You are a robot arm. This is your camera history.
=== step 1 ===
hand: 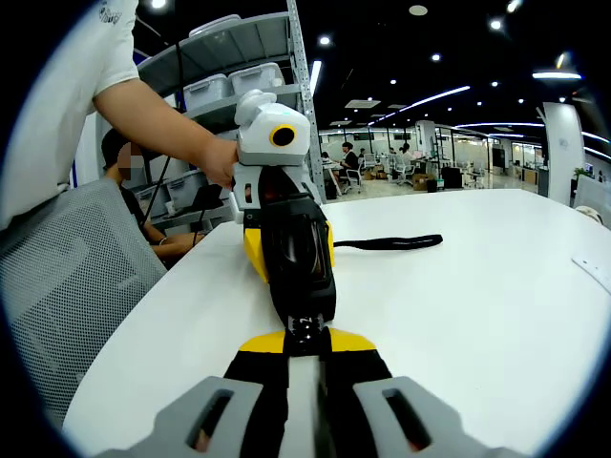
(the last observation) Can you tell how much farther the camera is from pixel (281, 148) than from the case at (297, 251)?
The distance from the camera to pixel (281, 148) minus the distance to the case at (297, 251) comes out to 7.0 cm.
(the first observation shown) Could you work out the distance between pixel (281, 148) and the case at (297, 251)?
Between pixel (281, 148) and the case at (297, 251), the distance is 12.5 cm.
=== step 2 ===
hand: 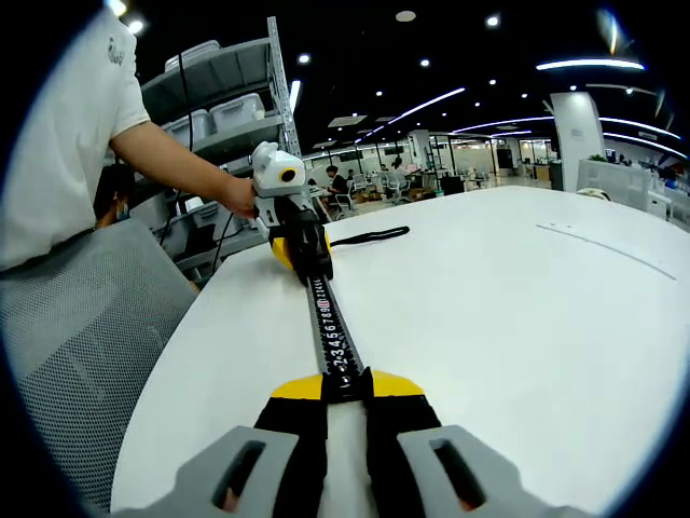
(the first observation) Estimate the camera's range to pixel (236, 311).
Pixel (236, 311) lies at roughly 16.0 cm from the camera.
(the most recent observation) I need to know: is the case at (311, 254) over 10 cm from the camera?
yes
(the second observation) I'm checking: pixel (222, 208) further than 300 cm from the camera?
no
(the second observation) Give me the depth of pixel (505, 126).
The distance from the camera to pixel (505, 126) is 436.0 cm.
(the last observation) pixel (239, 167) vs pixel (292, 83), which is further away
When pixel (239, 167) and pixel (292, 83) are compared by camera distance, the farther is pixel (292, 83).
